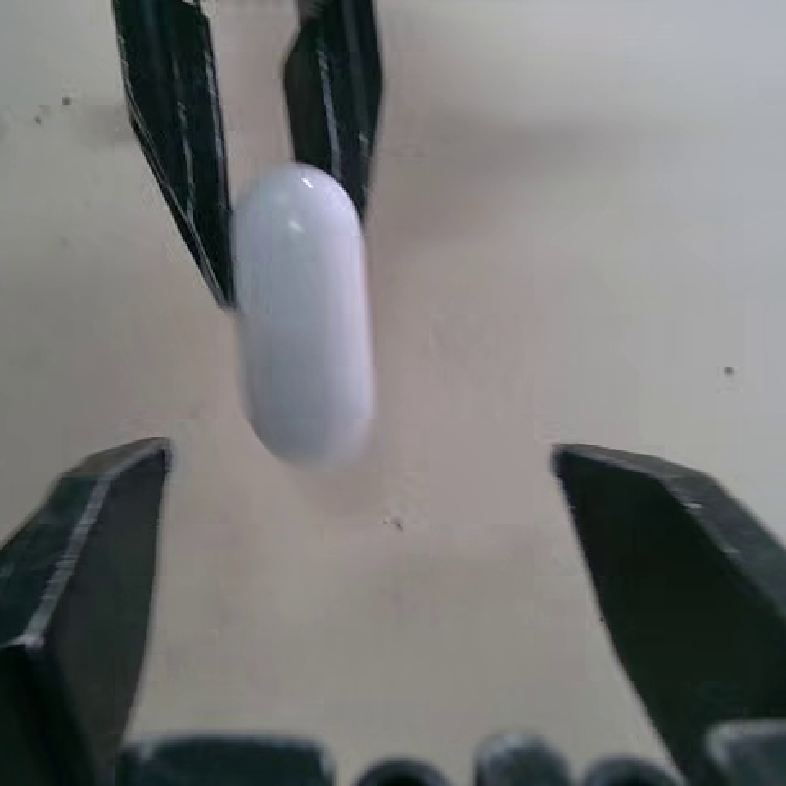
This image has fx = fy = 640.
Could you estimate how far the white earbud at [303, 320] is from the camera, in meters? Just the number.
0.106
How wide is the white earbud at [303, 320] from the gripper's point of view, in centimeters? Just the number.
2.3
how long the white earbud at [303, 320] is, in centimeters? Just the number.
5.2
